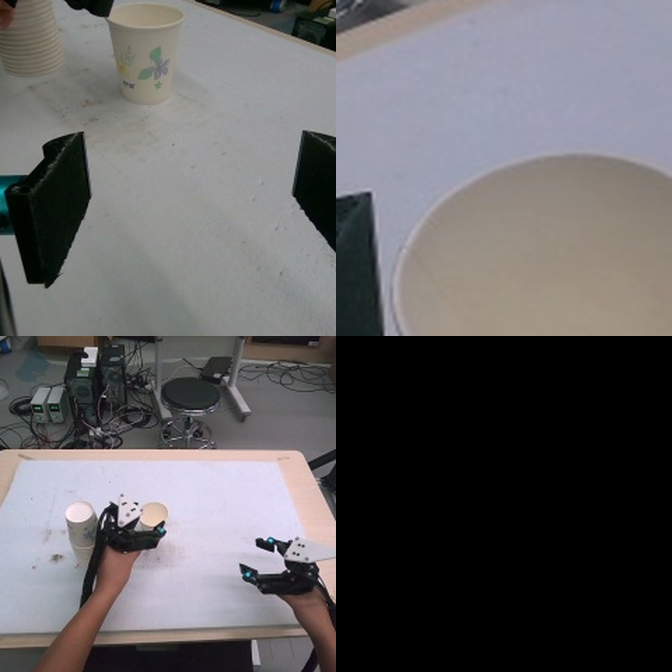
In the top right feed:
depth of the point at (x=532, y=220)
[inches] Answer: 6.3 inches.
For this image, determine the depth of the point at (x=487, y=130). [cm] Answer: 31.1 centimetres.
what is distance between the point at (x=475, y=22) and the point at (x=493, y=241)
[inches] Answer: 10.5 inches.
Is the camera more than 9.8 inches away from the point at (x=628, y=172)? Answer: No.
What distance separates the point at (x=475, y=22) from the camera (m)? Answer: 0.402 metres.
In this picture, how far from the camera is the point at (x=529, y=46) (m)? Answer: 0.371 metres.
